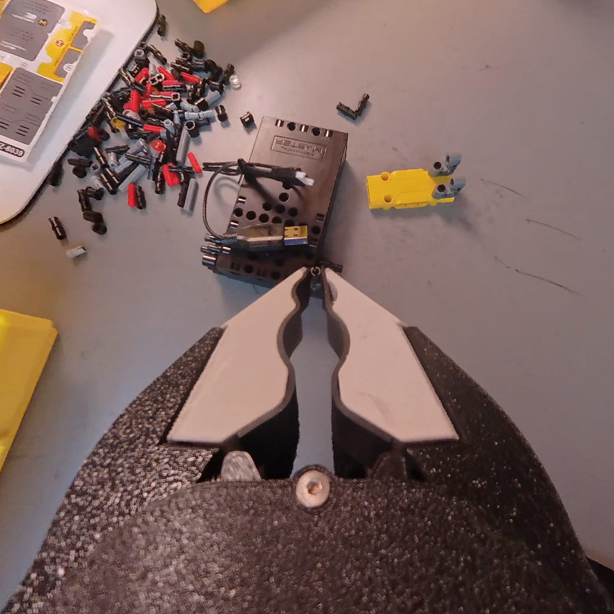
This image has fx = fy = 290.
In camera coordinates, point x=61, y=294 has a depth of 0.20 m.
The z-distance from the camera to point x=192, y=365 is 0.08 m.
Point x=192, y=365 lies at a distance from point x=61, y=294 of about 0.18 m.
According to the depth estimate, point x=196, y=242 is 0.20 m from the camera.
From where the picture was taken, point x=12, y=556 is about 0.18 m away.
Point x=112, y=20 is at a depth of 0.24 m.
